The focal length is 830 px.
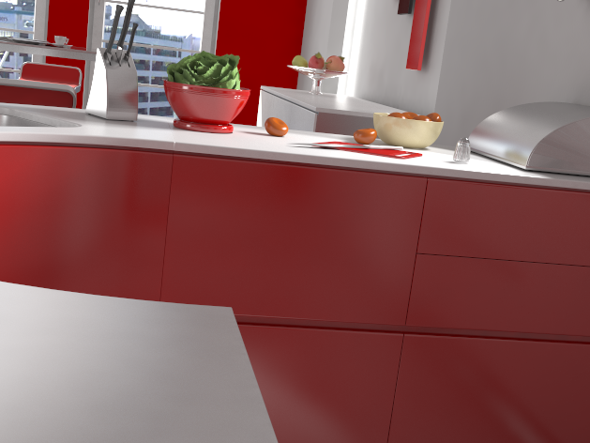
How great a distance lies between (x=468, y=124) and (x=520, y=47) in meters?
0.46

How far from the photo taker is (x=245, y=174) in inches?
74.5

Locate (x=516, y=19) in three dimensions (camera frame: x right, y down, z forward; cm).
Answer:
(78, -71, 294)

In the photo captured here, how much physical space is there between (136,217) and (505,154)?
101 cm

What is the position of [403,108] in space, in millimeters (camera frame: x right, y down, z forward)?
(618, -642, 4741)

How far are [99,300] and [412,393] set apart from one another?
4.99 feet

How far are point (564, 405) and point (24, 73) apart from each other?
442 centimetres

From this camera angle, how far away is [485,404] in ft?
7.00

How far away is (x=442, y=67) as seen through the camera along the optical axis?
3614mm

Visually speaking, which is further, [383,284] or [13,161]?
[383,284]

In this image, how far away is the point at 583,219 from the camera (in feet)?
6.80

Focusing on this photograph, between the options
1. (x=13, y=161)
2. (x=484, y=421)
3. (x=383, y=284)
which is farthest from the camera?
(x=484, y=421)

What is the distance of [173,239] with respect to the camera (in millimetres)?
1896

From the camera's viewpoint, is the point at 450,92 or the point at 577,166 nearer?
the point at 577,166

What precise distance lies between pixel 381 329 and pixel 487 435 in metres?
0.42

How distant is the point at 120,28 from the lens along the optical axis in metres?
6.58

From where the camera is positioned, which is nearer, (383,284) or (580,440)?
(383,284)

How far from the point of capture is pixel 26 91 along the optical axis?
3.66 metres

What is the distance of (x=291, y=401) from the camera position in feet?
6.68

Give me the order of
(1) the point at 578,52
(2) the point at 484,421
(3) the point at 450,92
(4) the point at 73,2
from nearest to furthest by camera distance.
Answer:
1. (2) the point at 484,421
2. (1) the point at 578,52
3. (3) the point at 450,92
4. (4) the point at 73,2

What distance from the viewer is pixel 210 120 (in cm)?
212

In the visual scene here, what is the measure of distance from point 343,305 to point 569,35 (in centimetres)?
120

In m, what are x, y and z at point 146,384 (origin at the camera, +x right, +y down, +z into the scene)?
(-0.10, 0.10, 0.53)
